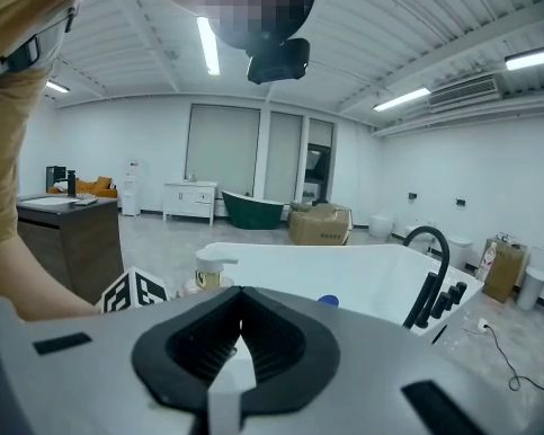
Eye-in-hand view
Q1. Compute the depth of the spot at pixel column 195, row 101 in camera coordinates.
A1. The spot at pixel column 195, row 101 has a depth from the camera of 2.92 m.

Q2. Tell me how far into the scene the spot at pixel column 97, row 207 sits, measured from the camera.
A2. In this image, the depth of the spot at pixel column 97, row 207 is roughly 0.60 m.

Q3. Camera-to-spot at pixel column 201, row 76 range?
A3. The distance from the camera to the spot at pixel column 201, row 76 is 2.37 m.

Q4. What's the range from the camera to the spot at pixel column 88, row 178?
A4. The z-distance from the camera to the spot at pixel column 88, row 178 is 2.58 m.

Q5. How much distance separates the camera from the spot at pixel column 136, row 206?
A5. The spot at pixel column 136, row 206 lies at roughly 2.86 m from the camera.

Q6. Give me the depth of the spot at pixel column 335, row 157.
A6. Seen from the camera, the spot at pixel column 335, row 157 lies at a depth of 3.88 m.

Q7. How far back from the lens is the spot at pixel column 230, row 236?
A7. From where the picture was taken, the spot at pixel column 230, row 236 is about 2.69 m away.

